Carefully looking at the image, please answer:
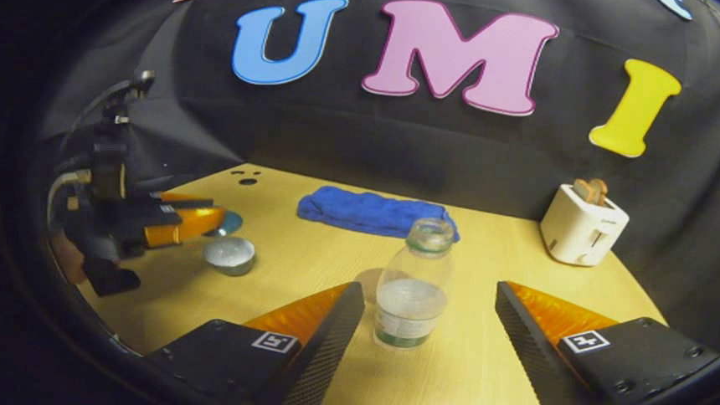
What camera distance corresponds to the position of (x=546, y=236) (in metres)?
0.489

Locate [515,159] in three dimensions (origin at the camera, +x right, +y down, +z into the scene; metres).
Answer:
(0.355, -0.118, 0.504)

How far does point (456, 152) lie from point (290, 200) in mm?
431

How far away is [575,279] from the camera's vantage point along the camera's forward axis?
368 millimetres

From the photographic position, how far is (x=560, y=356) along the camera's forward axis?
4.8 cm

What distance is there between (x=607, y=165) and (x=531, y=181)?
0.755ft

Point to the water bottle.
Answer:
(414, 284)

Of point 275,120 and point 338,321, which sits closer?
point 338,321

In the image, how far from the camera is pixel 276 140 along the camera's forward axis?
2.223 ft

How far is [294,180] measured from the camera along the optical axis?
29.19 inches

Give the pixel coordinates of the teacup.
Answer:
(229, 255)

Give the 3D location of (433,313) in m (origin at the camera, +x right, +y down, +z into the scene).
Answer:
(0.057, 0.109, 0.193)

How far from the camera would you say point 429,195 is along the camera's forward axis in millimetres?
666

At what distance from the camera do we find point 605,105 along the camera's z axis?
30.4 cm

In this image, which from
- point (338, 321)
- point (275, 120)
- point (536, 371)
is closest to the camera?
point (536, 371)

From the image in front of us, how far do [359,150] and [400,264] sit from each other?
0.492 meters

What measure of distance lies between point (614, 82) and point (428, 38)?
436 mm

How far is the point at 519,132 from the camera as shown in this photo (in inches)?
18.02

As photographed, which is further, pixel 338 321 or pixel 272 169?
pixel 272 169
